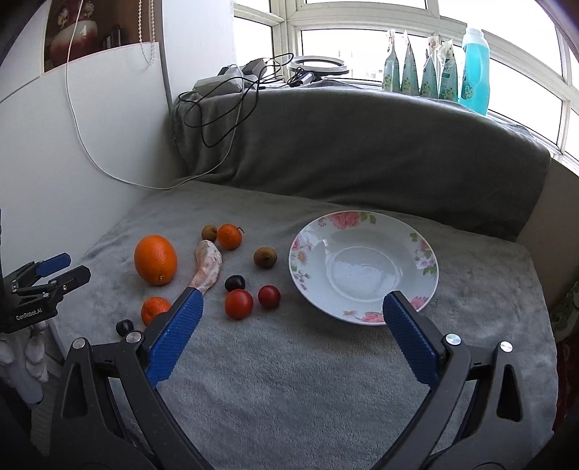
What's the depth to point column 444, row 295?
A. 21.6 centimetres
B. 93.9 centimetres
C. 45.1 centimetres
A.
Report the depth value at point column 222, row 326.
A. 21.3 centimetres
B. 45.4 centimetres
A.
How far away does point column 203, row 246 sit from the point where this was shot?
A. 13.2 centimetres
B. 44.8 centimetres
C. 19.8 centimetres
D. 29.8 centimetres
D.
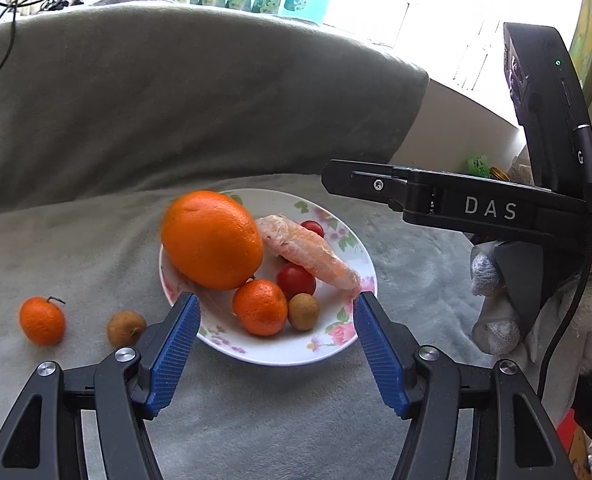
What's the depth to point column 54, row 357?
A. 6.9 centimetres
B. 13.8 centimetres
B.
Report the depth value at point column 294, row 363.
A. 17.1 centimetres
B. 10.6 centimetres
A.
How far away does point column 137, row 176 sit from the point where this was shot?
A. 29.2 centimetres
B. 45.1 centimetres
C. 18.9 centimetres
D. 69.7 centimetres
A.
